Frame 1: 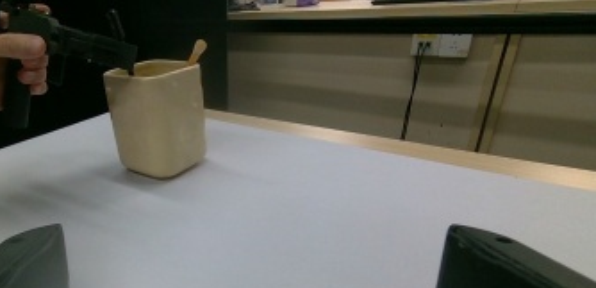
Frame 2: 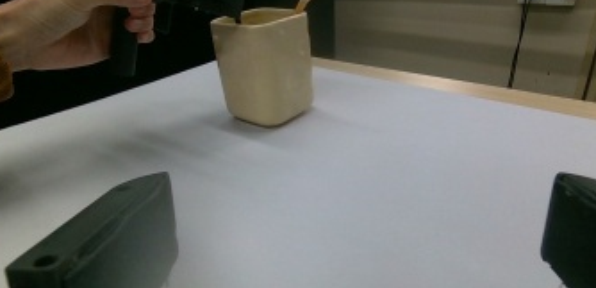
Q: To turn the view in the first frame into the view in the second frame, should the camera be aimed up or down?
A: down
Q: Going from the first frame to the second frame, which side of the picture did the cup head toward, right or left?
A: right
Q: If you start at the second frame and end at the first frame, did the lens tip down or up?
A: up
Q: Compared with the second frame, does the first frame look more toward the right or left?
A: right
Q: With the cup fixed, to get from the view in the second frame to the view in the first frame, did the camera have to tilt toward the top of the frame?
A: yes
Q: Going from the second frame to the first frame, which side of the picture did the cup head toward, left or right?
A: left
